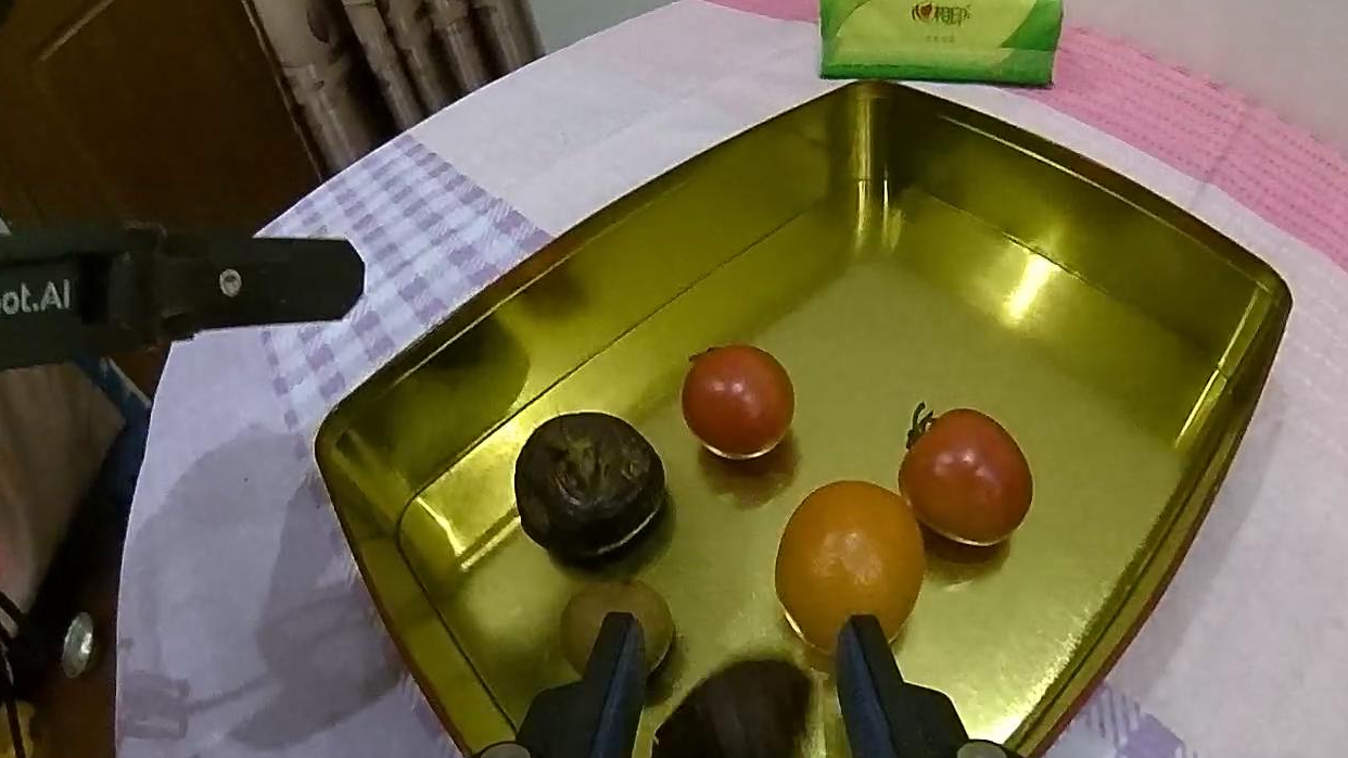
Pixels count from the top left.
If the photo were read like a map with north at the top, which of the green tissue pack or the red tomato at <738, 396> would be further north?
the green tissue pack
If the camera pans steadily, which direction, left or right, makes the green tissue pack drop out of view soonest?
left
